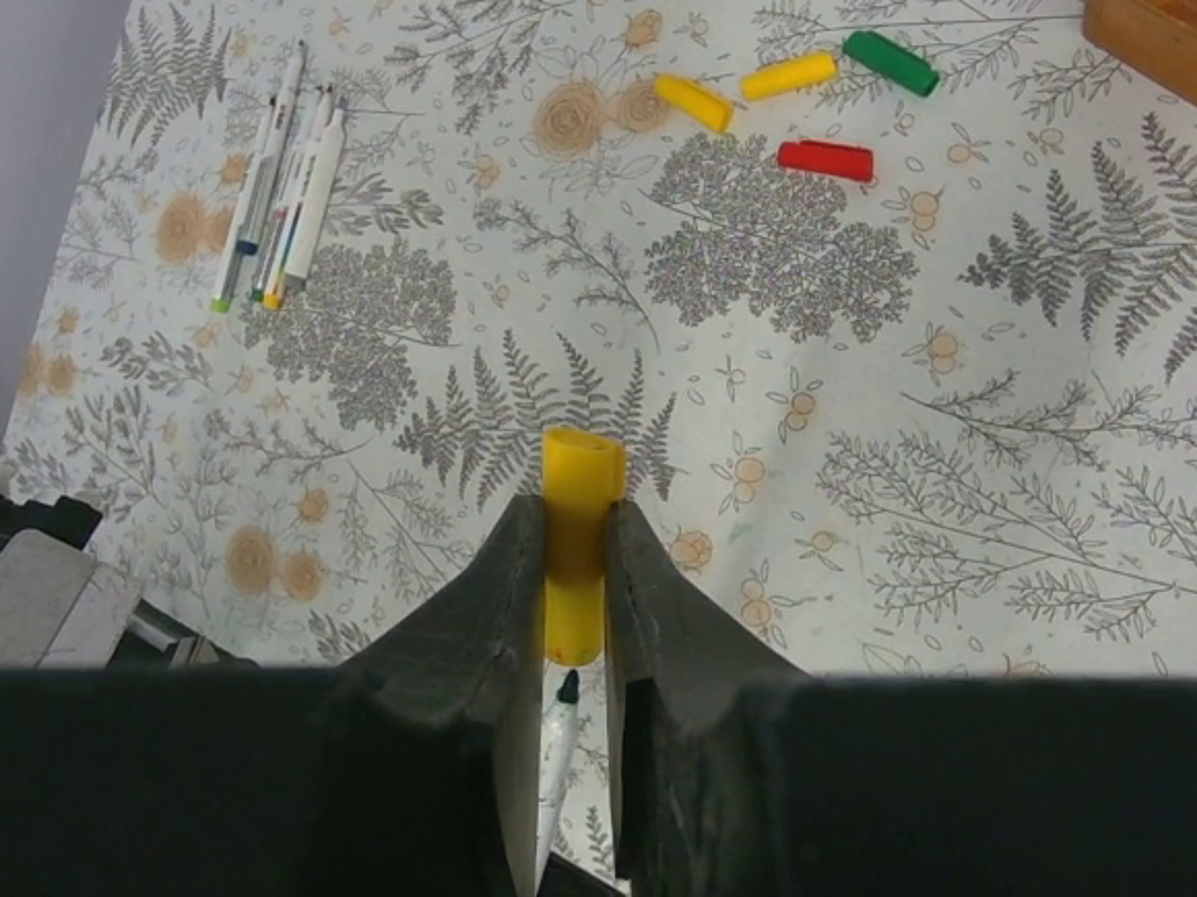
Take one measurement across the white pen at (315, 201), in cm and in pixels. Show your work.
Real size ≈ 11.0 cm
Opposite edges: (289, 293), (342, 109)
Size in the image = √((342 - 289)² + (293 - 109)²) = 191 px
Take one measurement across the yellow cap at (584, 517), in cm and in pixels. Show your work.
Real size ≈ 3.9 cm
Opposite edges: (583, 431), (586, 660)
Size in the image = √((586 - 583)² + (660 - 431)²) = 229 px
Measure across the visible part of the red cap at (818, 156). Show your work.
Real size ≈ 4.0 cm
Opposite edges: (779, 148), (872, 167)
Size in the image = √((872 - 779)² + (167 - 148)²) = 95 px
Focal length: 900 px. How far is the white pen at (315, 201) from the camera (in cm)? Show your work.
Distance from the camera = focal length × real size / size in the image = 900 × 11.0 / 191 = 51.8 cm
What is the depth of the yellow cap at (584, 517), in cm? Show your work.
Distance from the camera = focal length × real size / size in the image = 900 × 3.9 / 229 = 15.3 cm
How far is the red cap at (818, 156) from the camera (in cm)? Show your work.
Distance from the camera = focal length × real size / size in the image = 900 × 4.0 / 95 = 37.9 cm
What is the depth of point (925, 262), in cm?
36.7
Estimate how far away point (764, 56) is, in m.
0.407
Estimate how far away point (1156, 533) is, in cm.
32.2
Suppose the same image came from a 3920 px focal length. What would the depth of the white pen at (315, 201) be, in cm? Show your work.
Distance from the camera = focal length × real size / size in the image = 3920 × 11.0 / 191 = 225.8 cm
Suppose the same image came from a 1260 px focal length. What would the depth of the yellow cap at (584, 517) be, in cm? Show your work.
Distance from the camera = focal length × real size / size in the image = 1260 × 3.9 / 229 = 21.5 cm
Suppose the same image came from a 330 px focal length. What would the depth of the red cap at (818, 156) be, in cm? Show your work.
Distance from the camera = focal length × real size / size in the image = 330 × 4.0 / 95 = 13.9 cm
